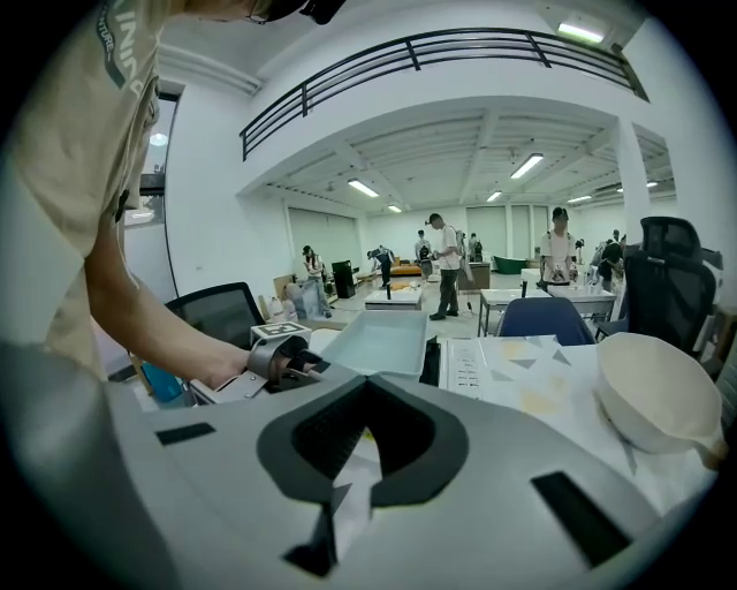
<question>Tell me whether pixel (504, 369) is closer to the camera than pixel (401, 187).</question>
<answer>yes</answer>
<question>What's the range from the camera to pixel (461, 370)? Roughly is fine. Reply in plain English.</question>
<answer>Maybe 1ft.</answer>
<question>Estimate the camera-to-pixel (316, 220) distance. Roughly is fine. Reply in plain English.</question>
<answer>Close to 14ft.</answer>
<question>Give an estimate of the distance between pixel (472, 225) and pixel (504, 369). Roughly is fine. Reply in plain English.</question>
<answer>That's roughly 20ft.</answer>
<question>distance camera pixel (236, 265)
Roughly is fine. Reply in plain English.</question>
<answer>Maybe 8ft.</answer>
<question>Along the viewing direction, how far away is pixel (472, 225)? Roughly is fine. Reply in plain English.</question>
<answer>Maybe 16ft.</answer>
